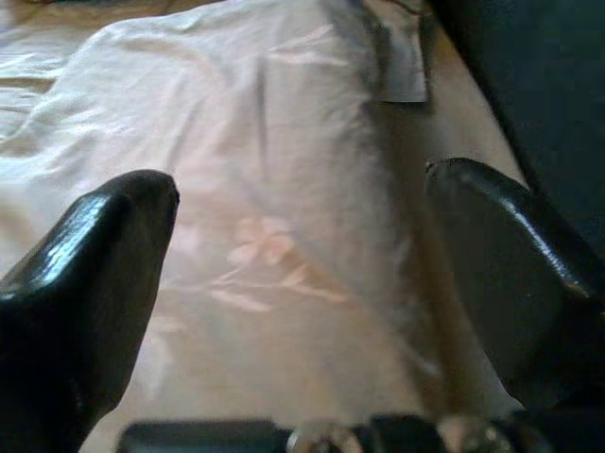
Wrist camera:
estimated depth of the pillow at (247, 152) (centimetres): 28
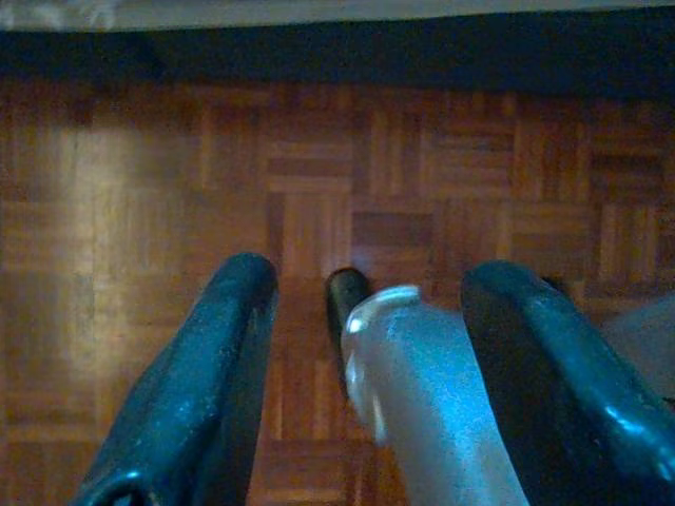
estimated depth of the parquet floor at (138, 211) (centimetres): 64
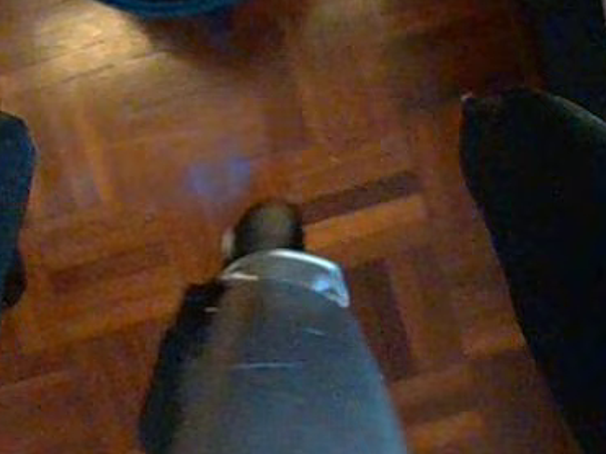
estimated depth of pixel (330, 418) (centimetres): 18
